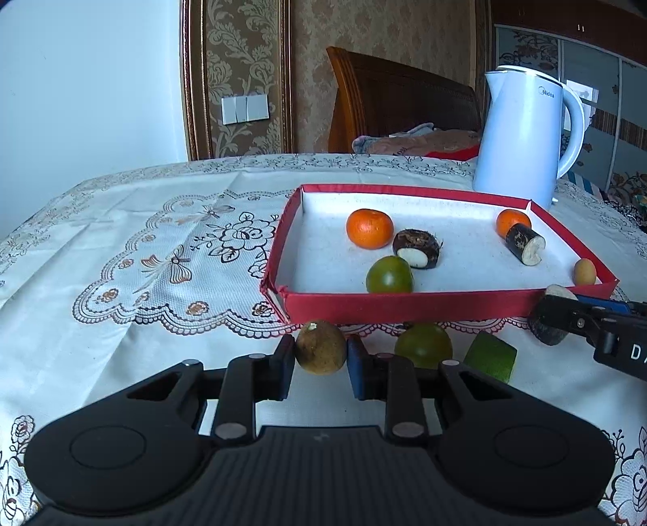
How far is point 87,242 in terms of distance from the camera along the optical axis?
0.305m

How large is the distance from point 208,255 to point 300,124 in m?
1.017

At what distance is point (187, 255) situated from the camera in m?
0.274

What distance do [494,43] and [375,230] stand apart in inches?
146.89

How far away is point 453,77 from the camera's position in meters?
1.836

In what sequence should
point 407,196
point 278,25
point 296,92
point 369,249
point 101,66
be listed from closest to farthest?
point 369,249 → point 407,196 → point 101,66 → point 278,25 → point 296,92

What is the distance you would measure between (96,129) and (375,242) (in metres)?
0.898

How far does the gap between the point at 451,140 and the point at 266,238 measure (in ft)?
4.636

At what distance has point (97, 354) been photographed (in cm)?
16.8

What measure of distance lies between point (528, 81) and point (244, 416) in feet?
1.667

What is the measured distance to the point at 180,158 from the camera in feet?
2.725

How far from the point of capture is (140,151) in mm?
760

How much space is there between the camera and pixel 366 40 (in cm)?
114.9

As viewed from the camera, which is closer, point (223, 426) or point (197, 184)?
point (223, 426)

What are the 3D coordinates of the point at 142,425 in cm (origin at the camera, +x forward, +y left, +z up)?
(5.5, 4.1, -3.6)

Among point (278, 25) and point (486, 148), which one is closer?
point (486, 148)

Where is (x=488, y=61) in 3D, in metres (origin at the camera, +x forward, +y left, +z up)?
(2.190, -1.738, 2.139)

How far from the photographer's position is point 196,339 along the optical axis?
19.0 centimetres

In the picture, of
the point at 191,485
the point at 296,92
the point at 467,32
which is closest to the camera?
the point at 191,485

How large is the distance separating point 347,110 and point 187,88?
65.1 cm

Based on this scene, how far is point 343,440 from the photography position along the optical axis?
57 millimetres

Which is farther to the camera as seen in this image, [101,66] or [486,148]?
[101,66]

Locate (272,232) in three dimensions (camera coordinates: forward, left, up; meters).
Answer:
(0.316, 0.049, 0.039)
